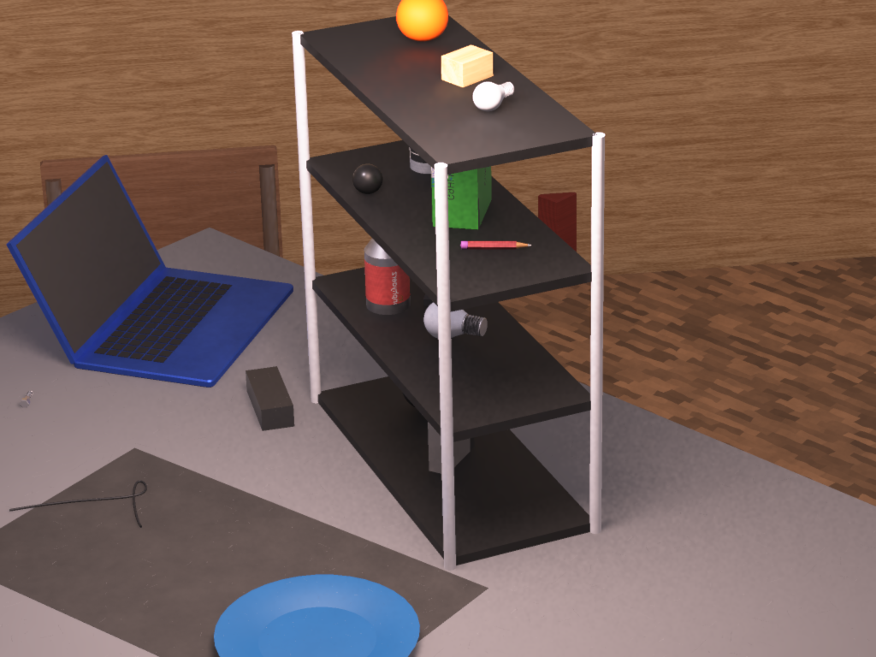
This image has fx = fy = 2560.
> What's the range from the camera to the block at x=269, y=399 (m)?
About 3.59 meters
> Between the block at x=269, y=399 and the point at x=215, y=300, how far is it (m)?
About 0.37 meters
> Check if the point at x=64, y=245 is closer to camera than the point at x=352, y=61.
No
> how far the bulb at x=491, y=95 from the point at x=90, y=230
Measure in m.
About 0.96 meters
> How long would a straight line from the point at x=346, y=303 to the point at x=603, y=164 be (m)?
About 0.55 meters
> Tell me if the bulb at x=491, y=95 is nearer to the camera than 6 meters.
Yes
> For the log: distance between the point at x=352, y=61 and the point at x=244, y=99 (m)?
About 2.42 meters
